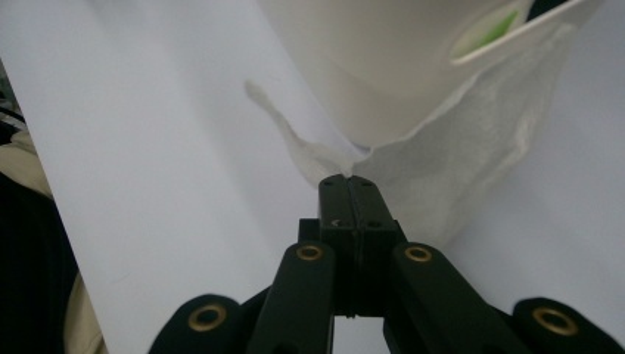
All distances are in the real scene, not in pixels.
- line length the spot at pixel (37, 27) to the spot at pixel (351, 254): 41.7 cm.
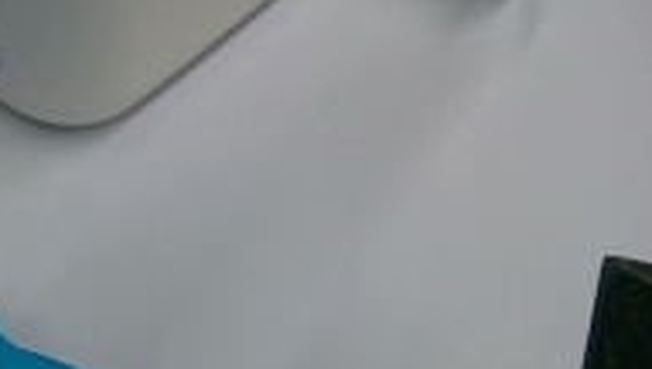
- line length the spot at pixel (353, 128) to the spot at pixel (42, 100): 11.9 cm.
